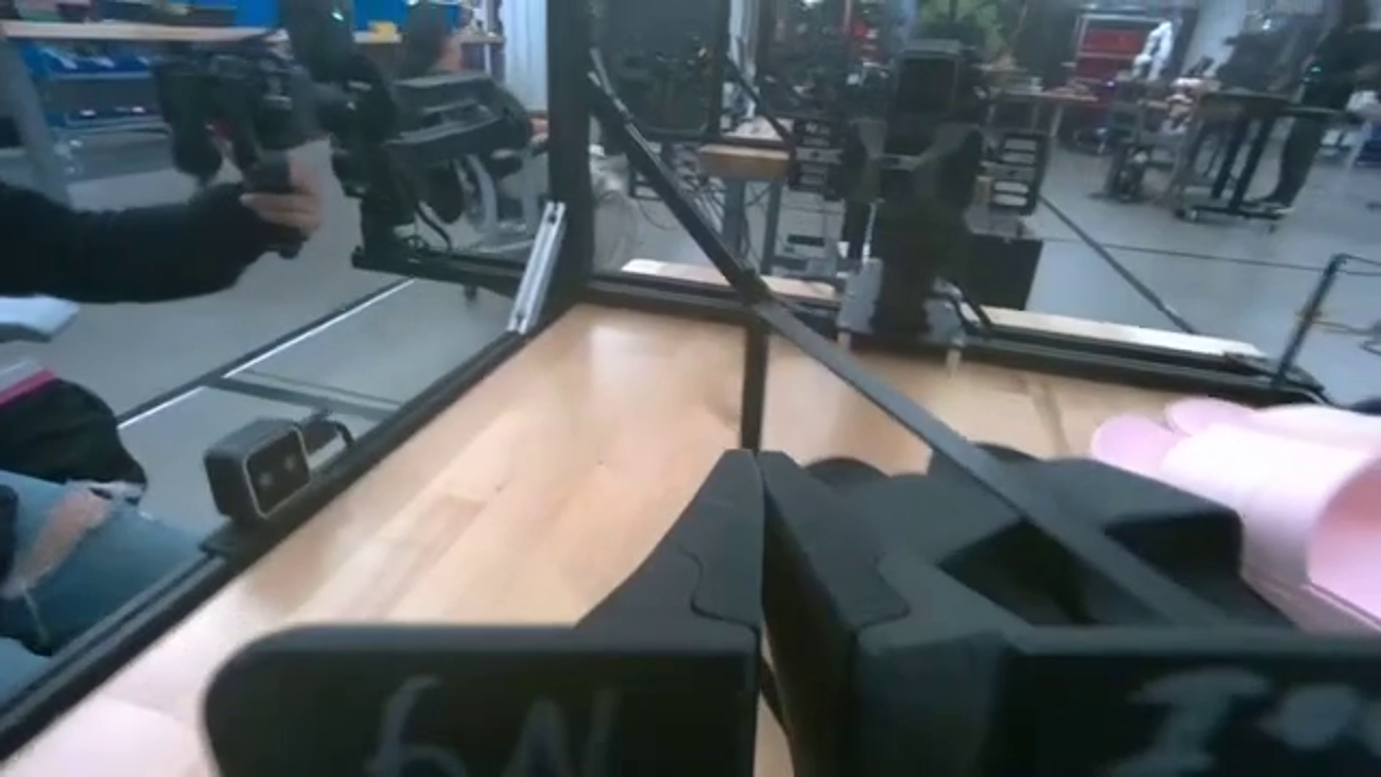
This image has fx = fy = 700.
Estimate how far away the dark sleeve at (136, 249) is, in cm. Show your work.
Actual size ≈ 8.1 cm
Opposite edges: (136, 301), (137, 208)
Apparent size = √((137 - 136)² + (301 - 208)²) = 93 px
Distance from the camera = focal length · actual size / apparent size = 700 · 8.1 / 93 = 61.0 cm
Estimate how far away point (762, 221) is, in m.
2.935
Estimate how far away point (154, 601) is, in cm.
35.2
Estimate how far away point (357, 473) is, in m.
0.468
